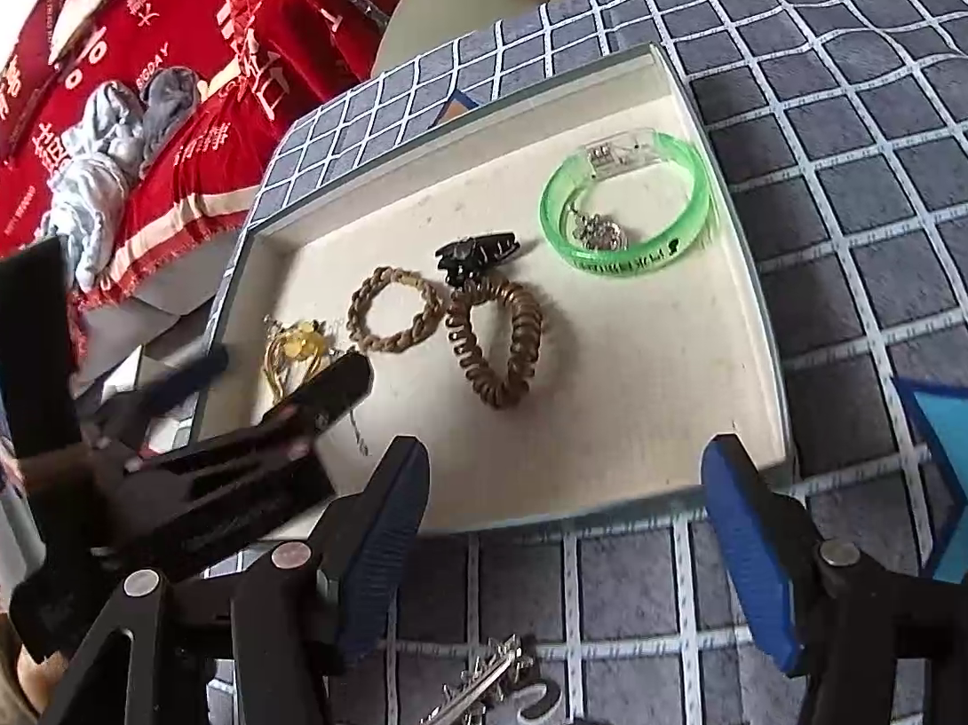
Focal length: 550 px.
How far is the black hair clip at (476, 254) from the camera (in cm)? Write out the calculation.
Actual size ≈ 3.6 cm
Edges: (443, 271), (515, 235)
Size in the image = sqrt((515 - 443)^2 + (271 - 235)^2) = 80 px
Distance from the camera = focal length * actual size / size in the image = 550 * 3.6 / 80 = 24.8 cm
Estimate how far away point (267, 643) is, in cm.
5.5
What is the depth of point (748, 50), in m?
0.27
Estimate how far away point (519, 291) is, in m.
0.23
